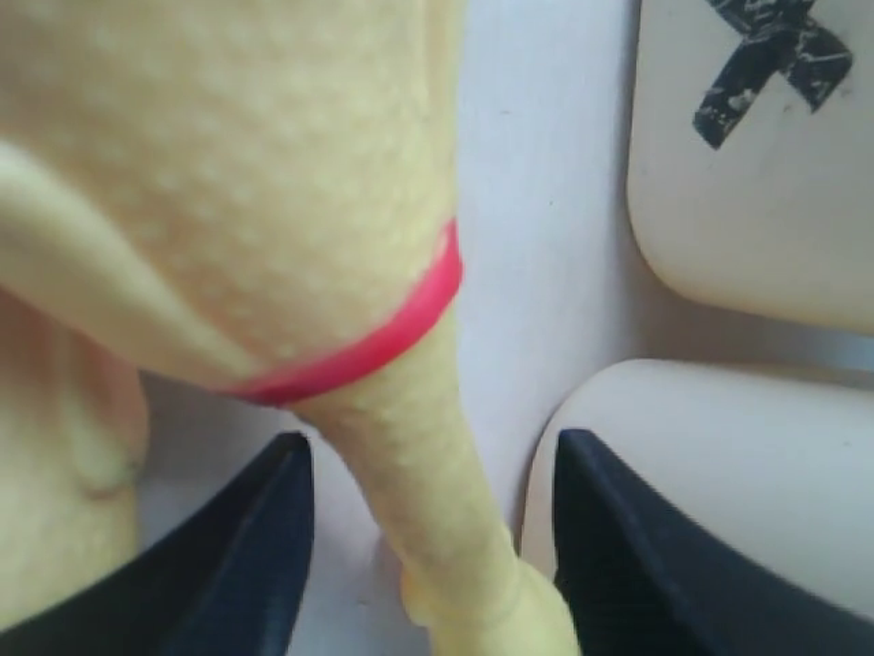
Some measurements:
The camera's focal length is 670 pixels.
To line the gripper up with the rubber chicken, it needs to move 21 millimetres left.
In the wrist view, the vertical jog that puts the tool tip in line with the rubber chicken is 60 millimetres up.
